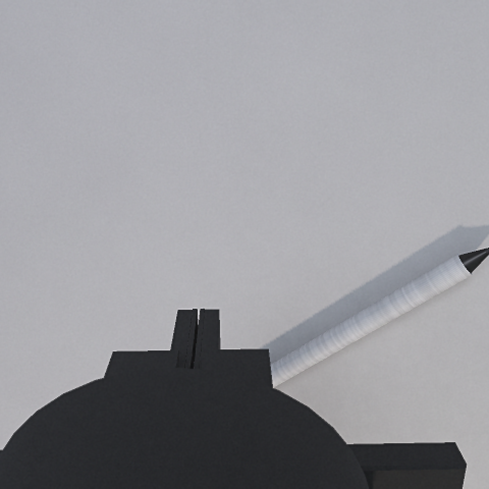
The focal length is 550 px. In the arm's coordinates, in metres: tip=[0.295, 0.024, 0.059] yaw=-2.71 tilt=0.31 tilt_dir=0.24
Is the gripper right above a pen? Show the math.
Pen: pixel (378, 314)
Spot straight below the gripper: (283, 225)
Offset right in the picture ≈ 0.042 m
Offset up in the picture ≈ -0.033 m
Picture right, in the arm's axes = (cos(yaw), sin(yaw)) = (cos(-2.71), sin(-2.71)) = (-0.908, -0.418)
Picture up, in the arm's axes = (-sin(yaw), cos(yaw)) = (0.418, -0.908)
Move = offset right × picture right + offset up × picture up = 0.042 × (-0.908, -0.418) + (-0.033) × (0.418, -0.908) = (-0.052, 0.012) m
New position = tip + move = (0.295, 0.024) + (-0.052, 0.012) = (0.243, 0.036) m
Distance to move = √((-0.052)² + 0.012²) = 0.053 m
Lined up (within 0.02 m)? 0.053 ≥ 0.02, so no
